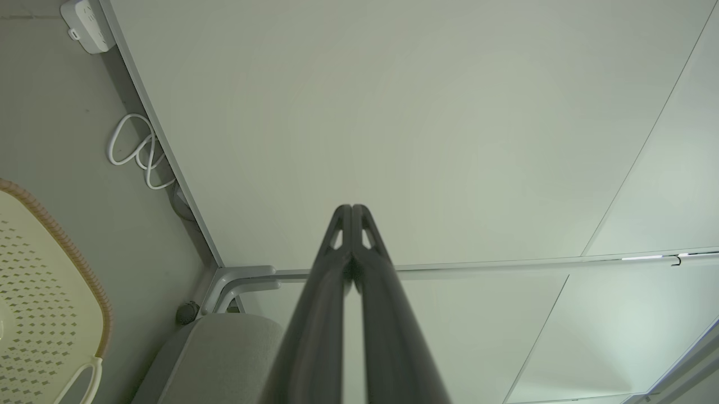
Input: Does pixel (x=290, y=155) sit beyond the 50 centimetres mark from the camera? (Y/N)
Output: Y
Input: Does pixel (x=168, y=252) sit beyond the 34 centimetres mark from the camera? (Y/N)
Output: Y
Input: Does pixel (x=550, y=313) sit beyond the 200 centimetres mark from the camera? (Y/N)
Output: N
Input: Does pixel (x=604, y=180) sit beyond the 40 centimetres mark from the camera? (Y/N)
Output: Y
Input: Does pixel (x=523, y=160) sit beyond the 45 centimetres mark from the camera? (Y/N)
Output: Y
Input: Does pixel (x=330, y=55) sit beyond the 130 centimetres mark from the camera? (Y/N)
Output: N
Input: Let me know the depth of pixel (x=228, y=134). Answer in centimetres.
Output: about 63.8 centimetres
